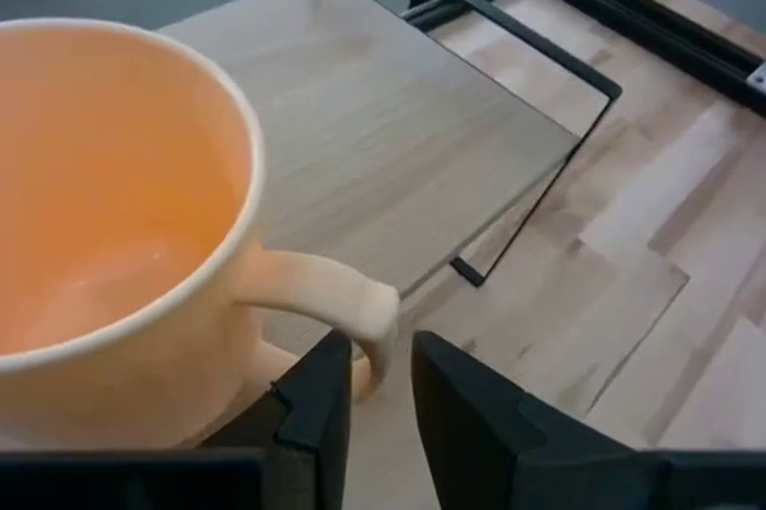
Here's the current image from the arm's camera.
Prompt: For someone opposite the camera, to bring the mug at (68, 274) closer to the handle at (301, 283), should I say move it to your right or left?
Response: Left

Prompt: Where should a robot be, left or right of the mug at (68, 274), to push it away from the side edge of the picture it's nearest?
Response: Left

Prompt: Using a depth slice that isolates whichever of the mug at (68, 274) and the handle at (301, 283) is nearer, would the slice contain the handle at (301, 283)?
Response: Yes

